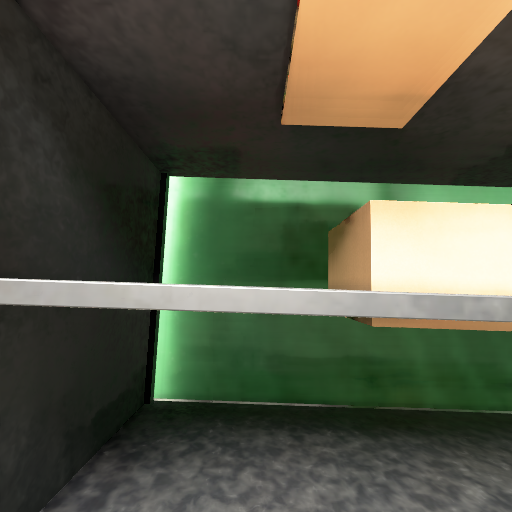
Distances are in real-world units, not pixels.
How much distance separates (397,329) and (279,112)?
130.9 cm

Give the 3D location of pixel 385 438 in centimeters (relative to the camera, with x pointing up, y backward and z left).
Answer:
(-71.1, -105.9, -50.4)

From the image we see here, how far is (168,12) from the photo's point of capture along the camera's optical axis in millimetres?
575

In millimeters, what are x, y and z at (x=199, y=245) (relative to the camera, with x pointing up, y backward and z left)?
(61, -1588, 330)

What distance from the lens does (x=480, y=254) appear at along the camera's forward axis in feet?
2.461

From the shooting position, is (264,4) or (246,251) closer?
(264,4)

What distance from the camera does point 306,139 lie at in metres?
1.048

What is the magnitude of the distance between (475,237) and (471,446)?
83.9 centimetres

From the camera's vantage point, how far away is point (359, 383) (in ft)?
4.926

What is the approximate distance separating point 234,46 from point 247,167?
66.7cm

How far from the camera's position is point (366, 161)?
3.972 ft

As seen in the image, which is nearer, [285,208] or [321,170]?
[321,170]

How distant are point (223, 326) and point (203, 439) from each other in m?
0.598

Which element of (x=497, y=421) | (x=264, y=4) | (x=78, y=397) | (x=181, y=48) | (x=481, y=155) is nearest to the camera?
(x=264, y=4)

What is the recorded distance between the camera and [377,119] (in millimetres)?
854

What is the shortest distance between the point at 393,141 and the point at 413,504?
115.6 cm

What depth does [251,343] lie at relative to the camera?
1.526 metres

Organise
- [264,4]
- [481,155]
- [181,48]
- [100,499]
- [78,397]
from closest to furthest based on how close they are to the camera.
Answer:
[264,4] < [181,48] < [100,499] < [78,397] < [481,155]

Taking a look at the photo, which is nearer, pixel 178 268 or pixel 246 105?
pixel 246 105

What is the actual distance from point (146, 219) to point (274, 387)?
110.8 centimetres

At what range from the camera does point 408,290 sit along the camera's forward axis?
0.740m

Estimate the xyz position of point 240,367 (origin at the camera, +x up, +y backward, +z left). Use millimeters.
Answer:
(-620, -1512, 86)

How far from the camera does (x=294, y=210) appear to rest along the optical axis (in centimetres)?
161.0
